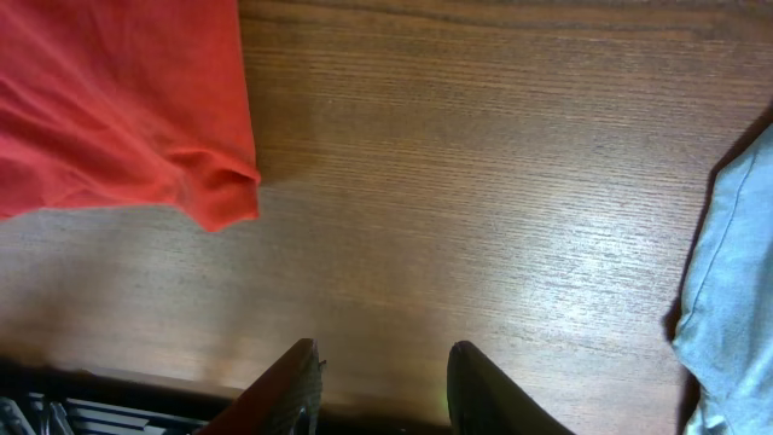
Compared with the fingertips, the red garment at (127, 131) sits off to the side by 6 in to the left.
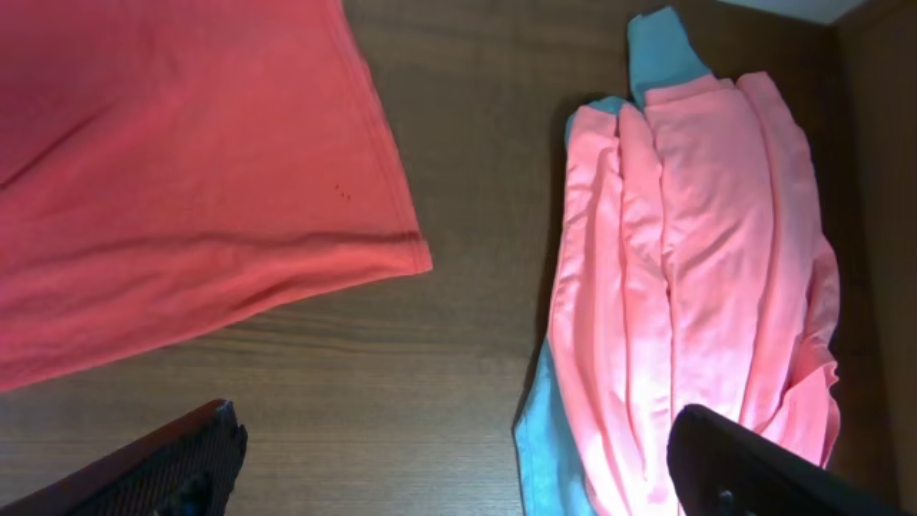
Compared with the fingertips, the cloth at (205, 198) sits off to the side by 8 in to the left.
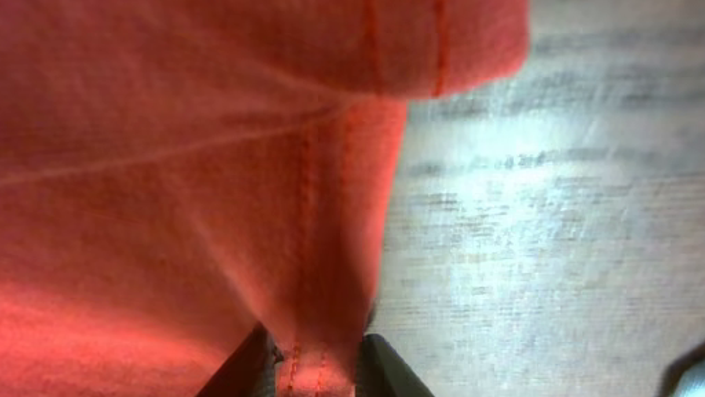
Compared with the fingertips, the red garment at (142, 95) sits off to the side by 1 in to the left.
